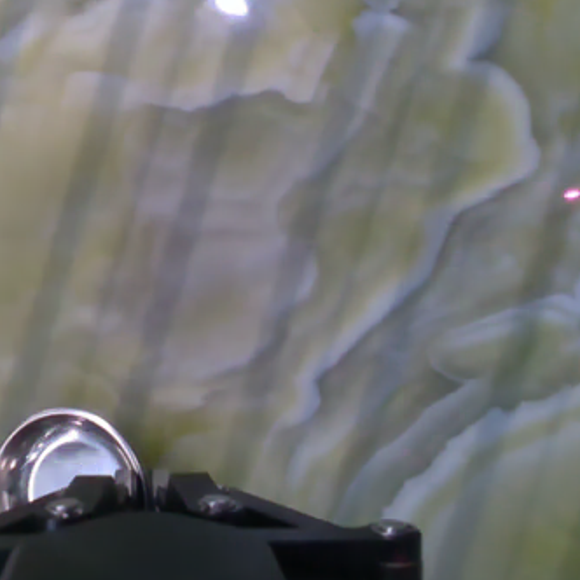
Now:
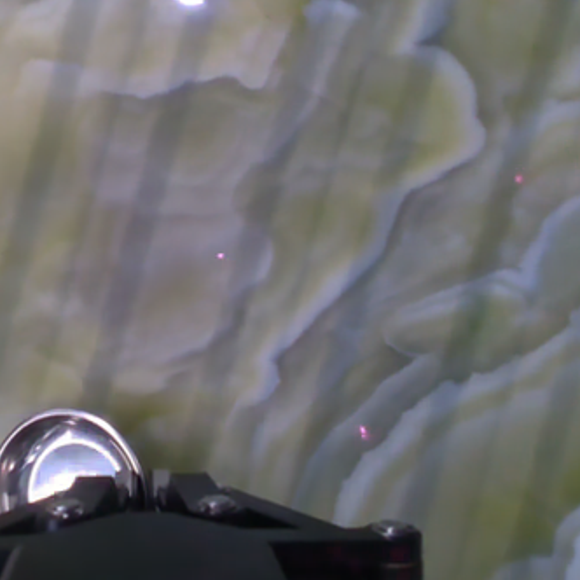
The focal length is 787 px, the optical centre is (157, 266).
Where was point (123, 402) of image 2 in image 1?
[159, 418]
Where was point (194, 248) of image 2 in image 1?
[235, 264]
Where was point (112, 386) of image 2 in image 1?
[149, 402]
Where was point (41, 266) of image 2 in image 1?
[80, 278]
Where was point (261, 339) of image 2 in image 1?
[301, 359]
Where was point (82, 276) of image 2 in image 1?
[122, 290]
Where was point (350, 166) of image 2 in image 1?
[398, 184]
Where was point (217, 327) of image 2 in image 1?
[257, 345]
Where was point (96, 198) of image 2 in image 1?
[138, 211]
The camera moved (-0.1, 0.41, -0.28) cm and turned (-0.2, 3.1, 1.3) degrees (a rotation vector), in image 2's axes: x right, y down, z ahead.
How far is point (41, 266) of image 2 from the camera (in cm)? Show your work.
In image 1: (80, 278)
Lens distortion: small
Without the rotation = (80, 278) rotated by (0.2, -3.1, -1.3) degrees = (37, 278)
Parallax in y = 278 - 266 = 12 px
Pixels from centre = 278 - 266 = 12 px
Depth = (focal length * move down - pixels from centre * move ahead) / parallax = (787 * 0.41 - 12 * (-0.28)) / 12 = (322.67 - (-3.36)) / 12 = 326.03 / 12 = 27.2 cm
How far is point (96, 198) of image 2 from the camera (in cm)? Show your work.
In image 1: (138, 211)
Lens distortion: small
Without the rotation = (138, 211) rotated by (0.2, -3.1, -1.3) degrees = (94, 209)
Parallax in y = 209 - 198 = 11 px
Pixels from centre = 209 - 266 = -57 px
Depth = (focal length * move down - pixels from centre * move ahead) / parallax = (787 * 0.41 - (-57) * (-0.28)) / 11 = (322.67 - 15.96) / 11 = 306.71 / 11 = 27.9 cm
